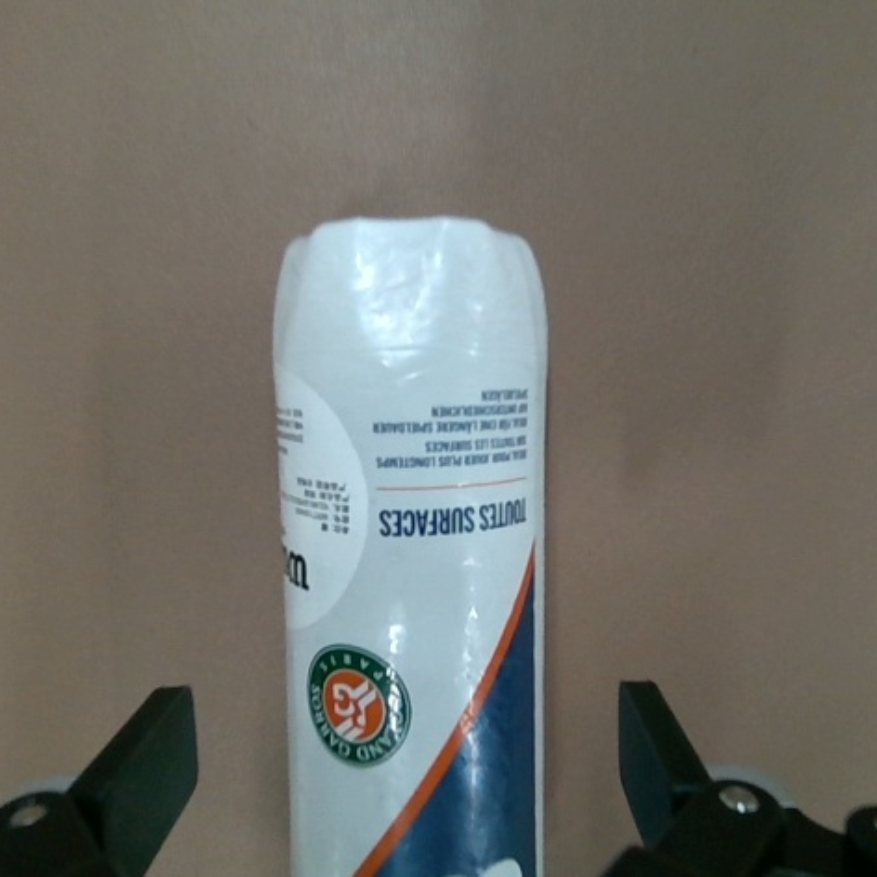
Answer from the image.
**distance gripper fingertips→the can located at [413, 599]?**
2.2 cm, roughly.

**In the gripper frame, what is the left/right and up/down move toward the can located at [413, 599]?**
The gripper should go 0.1 cm right and 2.0 cm up.

